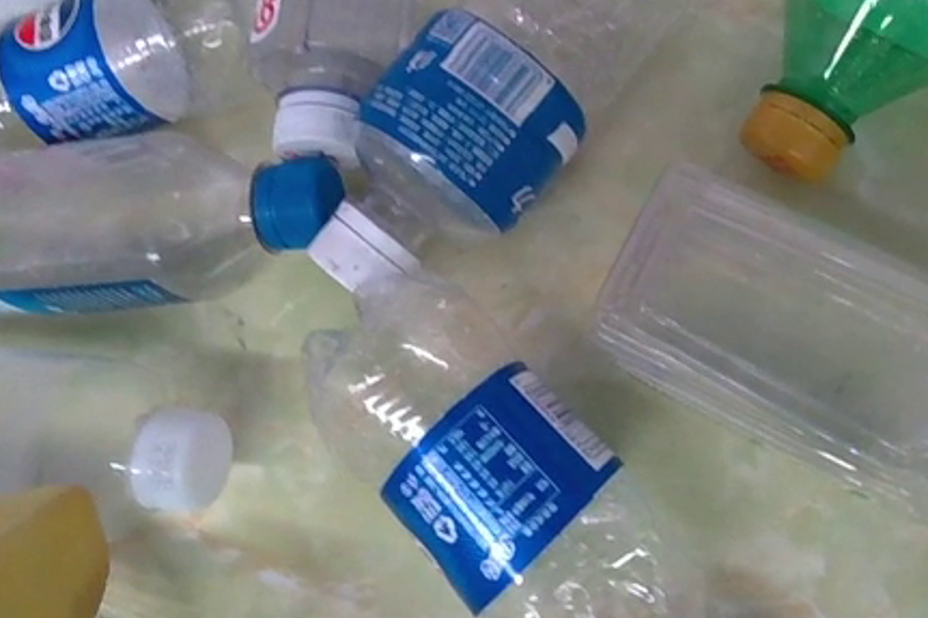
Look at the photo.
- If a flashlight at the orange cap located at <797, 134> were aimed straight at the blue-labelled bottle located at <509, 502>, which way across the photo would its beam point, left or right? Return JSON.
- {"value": "left"}
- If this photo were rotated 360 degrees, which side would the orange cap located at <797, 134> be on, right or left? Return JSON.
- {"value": "right"}
